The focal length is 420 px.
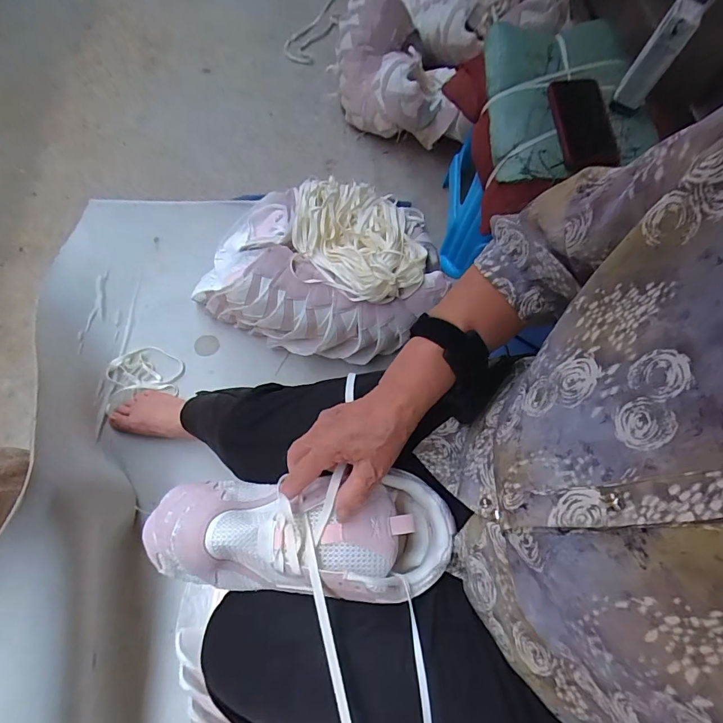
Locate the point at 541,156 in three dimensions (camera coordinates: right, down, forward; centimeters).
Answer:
(28.4, -32.4, 67.0)

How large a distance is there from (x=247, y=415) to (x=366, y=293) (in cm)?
33.8

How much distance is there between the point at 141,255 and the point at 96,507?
1.848 feet

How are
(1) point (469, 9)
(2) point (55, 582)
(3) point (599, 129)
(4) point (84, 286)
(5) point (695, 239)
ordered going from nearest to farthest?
(5) point (695, 239)
(2) point (55, 582)
(3) point (599, 129)
(4) point (84, 286)
(1) point (469, 9)

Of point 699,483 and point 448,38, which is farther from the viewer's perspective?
point 448,38

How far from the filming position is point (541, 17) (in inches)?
37.58

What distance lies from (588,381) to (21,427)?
0.970m

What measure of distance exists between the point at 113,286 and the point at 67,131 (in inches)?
21.35

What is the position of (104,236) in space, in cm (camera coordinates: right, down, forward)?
(-58.3, -28.4, 96.3)

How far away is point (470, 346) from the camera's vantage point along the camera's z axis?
358 millimetres

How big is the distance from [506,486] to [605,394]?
8.4cm

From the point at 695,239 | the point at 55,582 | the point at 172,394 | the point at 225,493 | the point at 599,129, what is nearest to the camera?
the point at 695,239

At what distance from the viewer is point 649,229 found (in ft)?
0.783

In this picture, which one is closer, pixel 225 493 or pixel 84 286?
pixel 225 493

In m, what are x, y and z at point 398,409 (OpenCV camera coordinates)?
(0.030, 0.039, 0.350)

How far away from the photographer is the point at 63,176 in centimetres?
108.9

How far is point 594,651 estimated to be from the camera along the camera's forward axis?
0.715 ft

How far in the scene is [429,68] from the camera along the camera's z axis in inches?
40.66

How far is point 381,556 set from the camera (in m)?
0.367

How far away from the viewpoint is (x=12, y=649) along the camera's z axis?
518 mm

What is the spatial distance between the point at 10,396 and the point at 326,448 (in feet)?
2.683

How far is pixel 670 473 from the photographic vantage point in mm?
204

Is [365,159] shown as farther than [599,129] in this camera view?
Yes
